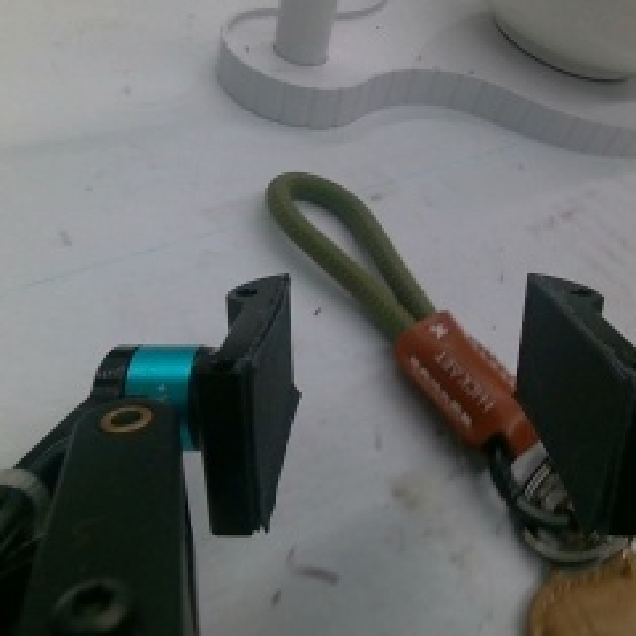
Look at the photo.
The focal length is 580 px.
Would a person carrying the keychain at column 597, row 600 over to the reddish tag at column 449, row 364 have to move it toward the right or the left side of the photo?
1: right 2: left
=> 2
In the image, going from the reddish tag at column 449, row 364 to the keychain at column 597, row 600, is the direction up or down?
1: up 2: down
=> 2
Is the reddish tag at column 449, row 364 too wide to fit between gripper fingers that open to 30 mm?
1: Yes 2: No
=> 2
